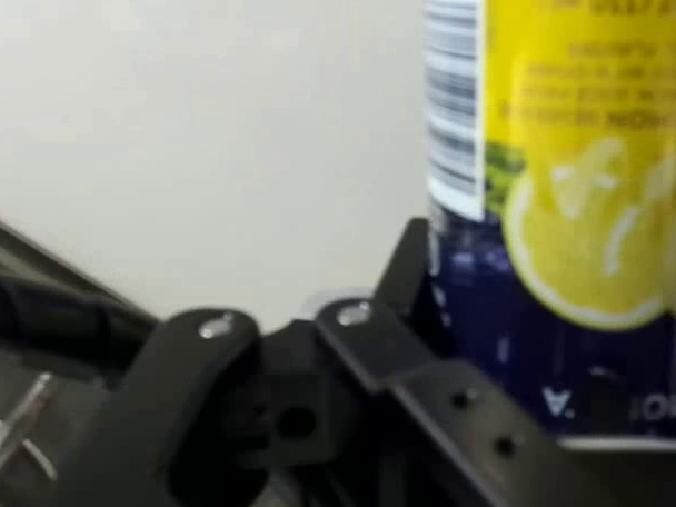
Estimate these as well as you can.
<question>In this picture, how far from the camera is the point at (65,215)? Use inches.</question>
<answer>around 9.7 in</answer>
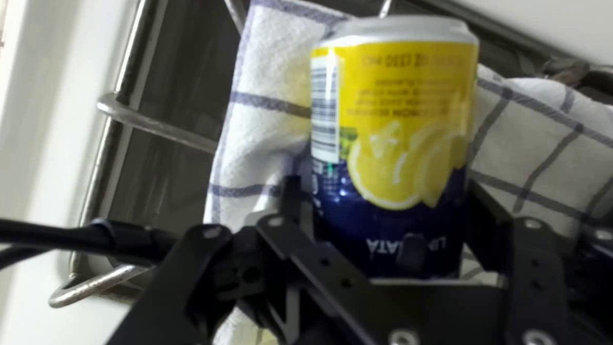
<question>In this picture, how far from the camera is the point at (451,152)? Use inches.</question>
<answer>around 4.6 in</answer>
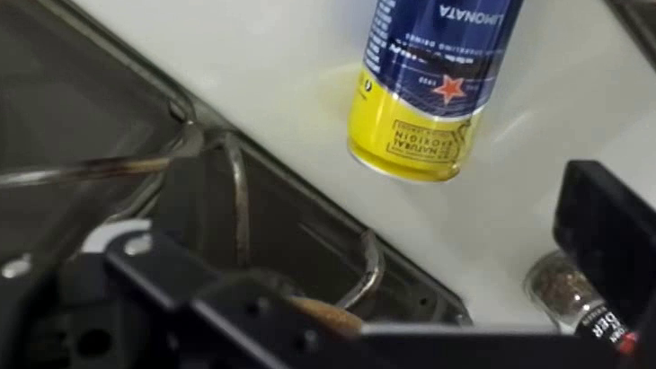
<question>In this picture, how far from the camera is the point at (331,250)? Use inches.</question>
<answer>around 14.8 in</answer>
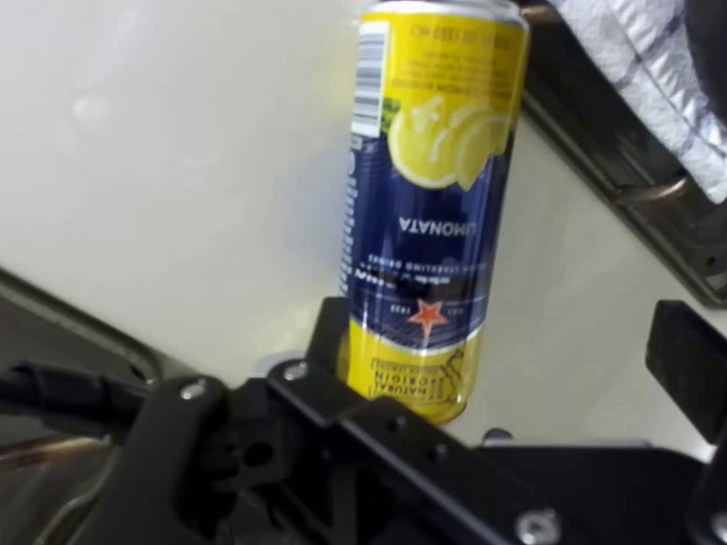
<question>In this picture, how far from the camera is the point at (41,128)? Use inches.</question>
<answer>around 7.9 in</answer>
